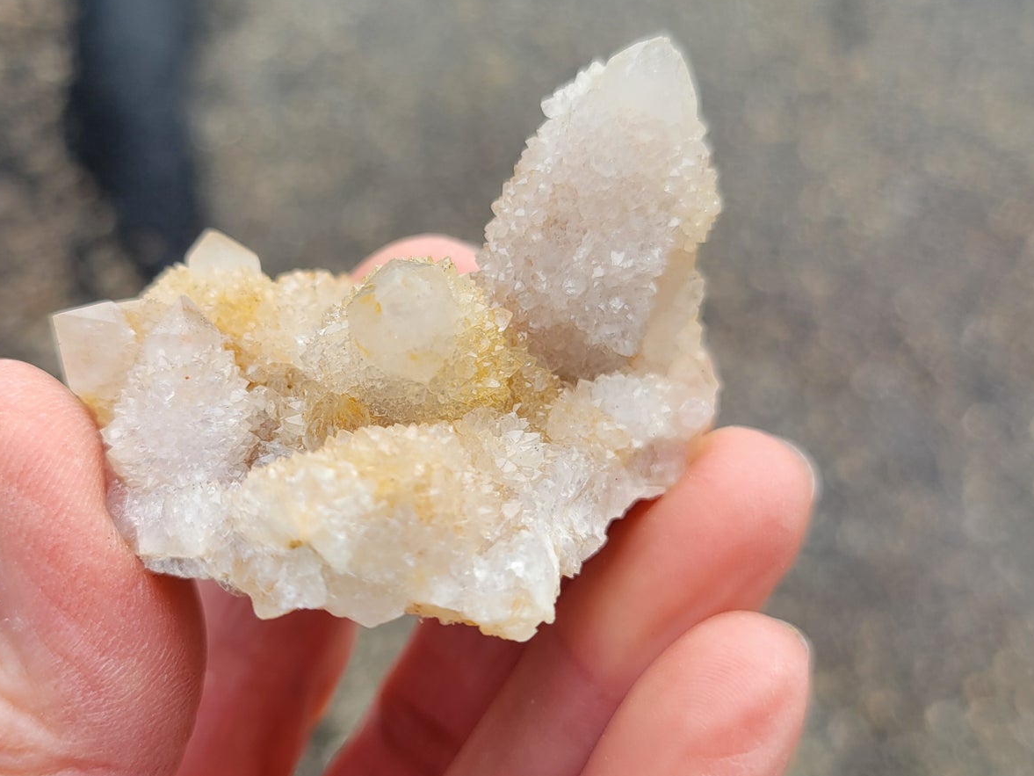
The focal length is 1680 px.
What would a ruler say the spirit quartz specimen is, lengthwise in cm?
6.0

